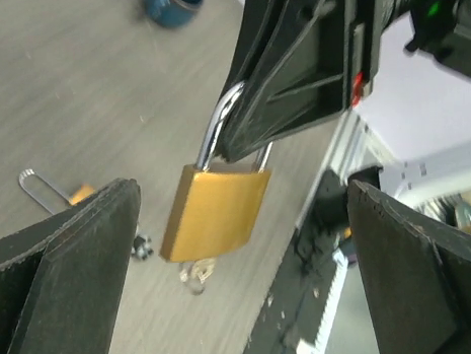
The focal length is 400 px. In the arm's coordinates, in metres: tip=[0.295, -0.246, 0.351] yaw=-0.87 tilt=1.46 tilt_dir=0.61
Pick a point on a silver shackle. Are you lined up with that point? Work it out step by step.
Silver shackle: at (225, 104)
Where the gripper would land if lowered vertically: (162, 228)
Offset right in the image ≈ 0.005 m
Offset up in the image ≈ 0.051 m
Image right, in the arm's axes = (cos(yaw), sin(yaw)) = (cos(-0.87), sin(-0.87)) = (0.645, -0.764)
Image up, in the arm's axes = (-sin(yaw), cos(yaw)) = (0.764, 0.645)
Move = offset right × image right + offset up × image up = 0.005 × (0.645, -0.764) + 0.051 × (0.764, 0.645) = (0.042, 0.029) m
Goal = tip + move = (0.295, -0.246) + (0.042, 0.029) = (0.337, -0.217) m
Distance to move = √(0.042² + 0.029²) = 0.051 m
Lined up (within 0.02 m)? 0.051 ≥ 0.02, so no
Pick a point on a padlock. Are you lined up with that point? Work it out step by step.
Padlock: at (218, 198)
Where the gripper would land if lowered vertically: (162, 228)
Offset right in the image ≈ 0.023 m
Offset up in the image ≈ 0.018 m
Image right, in the arm's axes = (cos(yaw), sin(yaw)) = (cos(-0.87), sin(-0.87)) = (0.645, -0.764)
Image up, in the arm's axes = (-sin(yaw), cos(yaw)) = (0.764, 0.645)
Move = offset right × image right + offset up × image up = 0.023 × (0.645, -0.764) + 0.018 × (0.764, 0.645) = (0.029, -0.006) m
Goal = tip + move = (0.295, -0.246) + (0.029, -0.006) = (0.324, -0.252) m
Distance to move = √(0.029² + (-0.006)²) = 0.030 m
Lined up (within 0.02 m)? 0.030 ≥ 0.02, so no
